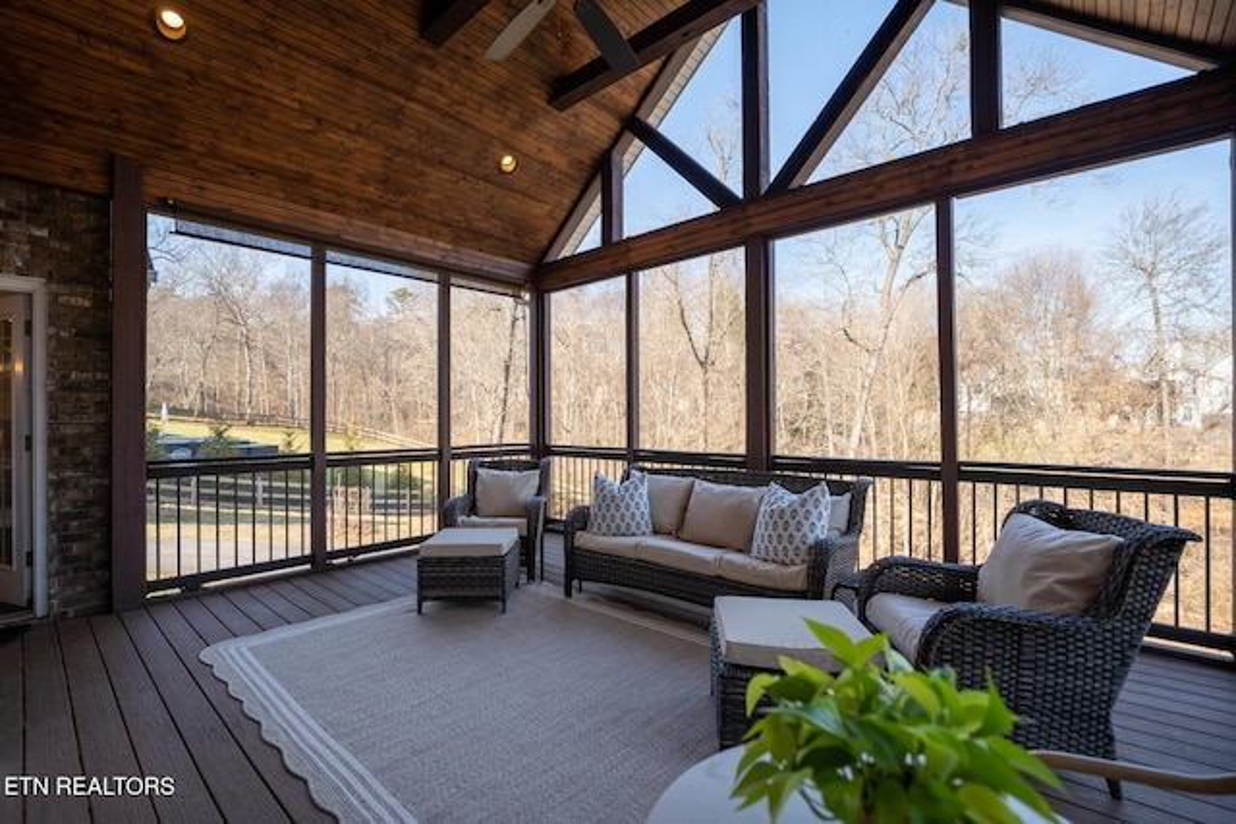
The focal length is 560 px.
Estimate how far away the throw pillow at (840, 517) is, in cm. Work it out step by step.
Edge pixels: (841, 494), (838, 536)
Real span ≈ 26.1 cm
Span in pixels = sqrt((841 - 838)^2 + (536 - 494)^2) = 42 px
Depth = focal length * real span / span in pixels = 560 * 26.1 / 42 = 348.0 cm
